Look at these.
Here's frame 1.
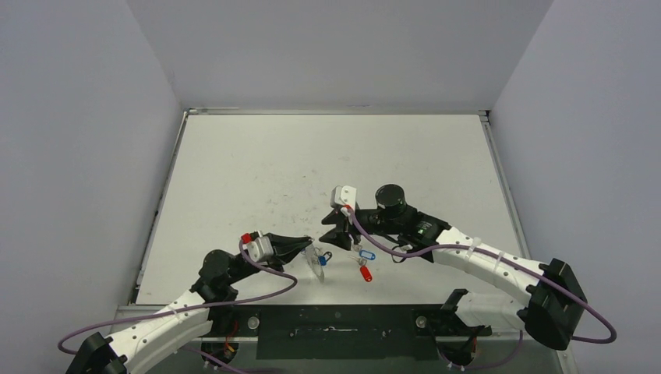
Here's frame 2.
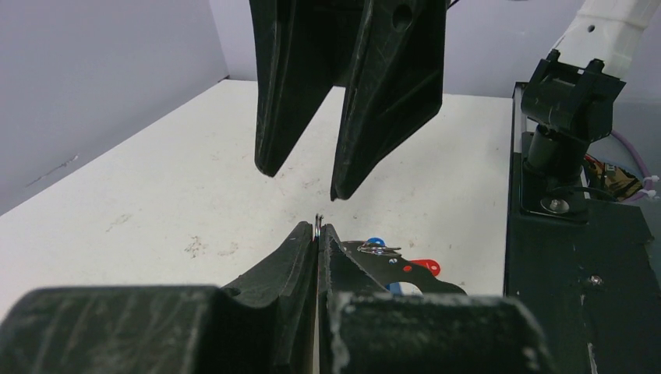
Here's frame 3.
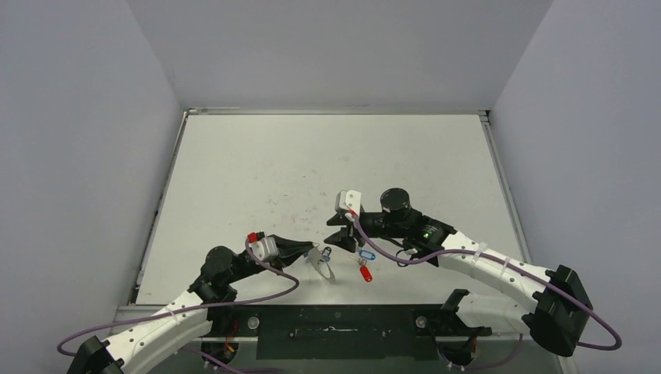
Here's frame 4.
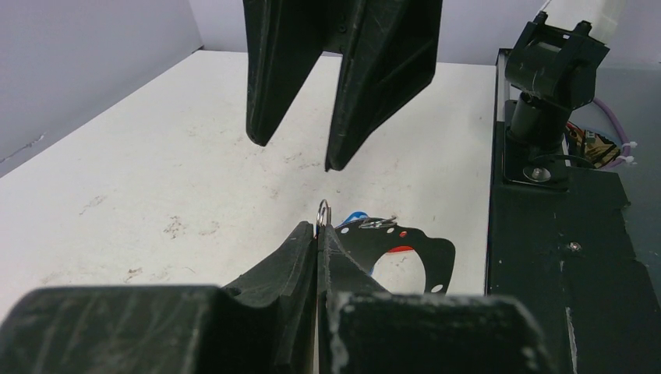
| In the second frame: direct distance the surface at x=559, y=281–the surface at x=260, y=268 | 35.1 cm |
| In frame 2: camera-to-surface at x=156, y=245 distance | 43.0 cm |
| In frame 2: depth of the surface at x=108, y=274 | 39.8 cm |
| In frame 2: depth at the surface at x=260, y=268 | 9.2 cm |
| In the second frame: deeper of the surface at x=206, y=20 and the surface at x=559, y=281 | the surface at x=206, y=20 |
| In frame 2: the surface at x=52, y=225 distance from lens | 48.0 cm |
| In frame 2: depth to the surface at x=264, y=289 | 7.5 cm |
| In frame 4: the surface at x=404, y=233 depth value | 36.8 cm |
